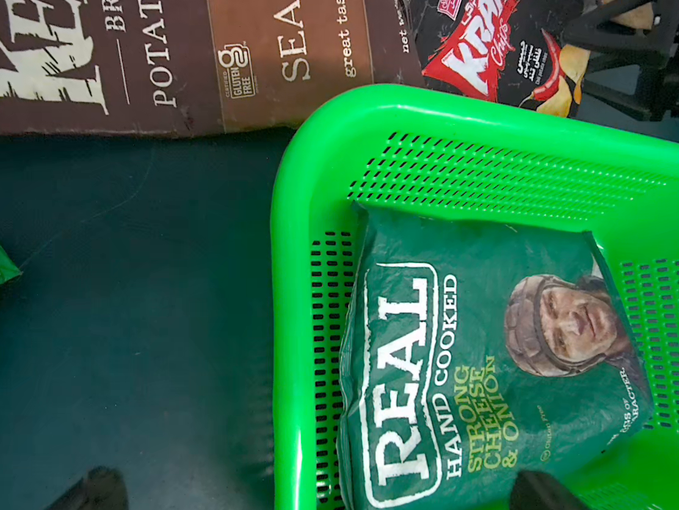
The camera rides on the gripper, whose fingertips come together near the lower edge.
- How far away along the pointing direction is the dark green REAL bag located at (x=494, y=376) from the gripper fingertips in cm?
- 15.7 cm.
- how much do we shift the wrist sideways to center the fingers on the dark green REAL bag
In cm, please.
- Right 12.1 cm.
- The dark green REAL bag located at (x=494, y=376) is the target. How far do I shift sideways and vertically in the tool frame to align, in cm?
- Right 12.1 cm, down 10.5 cm.
